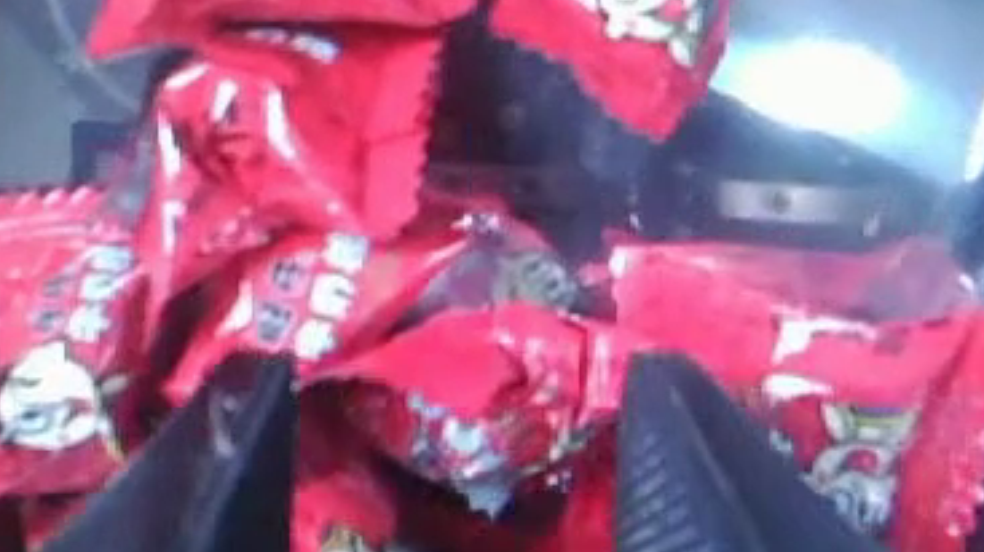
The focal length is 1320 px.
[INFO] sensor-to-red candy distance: 0.13 m
